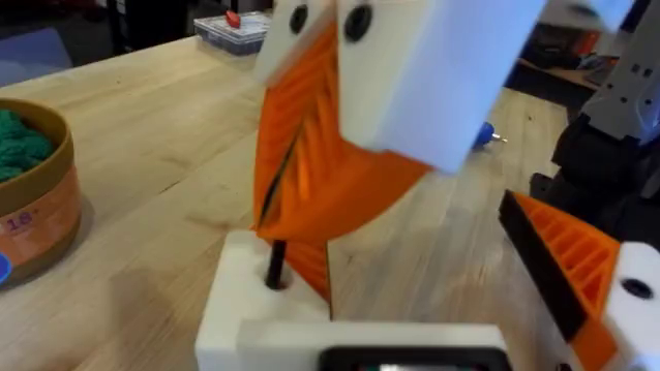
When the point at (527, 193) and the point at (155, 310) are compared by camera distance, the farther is the point at (527, 193).
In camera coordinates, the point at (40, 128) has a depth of 32.1 centimetres.
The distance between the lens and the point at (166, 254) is 34.0 centimetres.
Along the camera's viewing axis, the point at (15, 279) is 28.5 centimetres out.
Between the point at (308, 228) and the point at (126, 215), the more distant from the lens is the point at (126, 215).
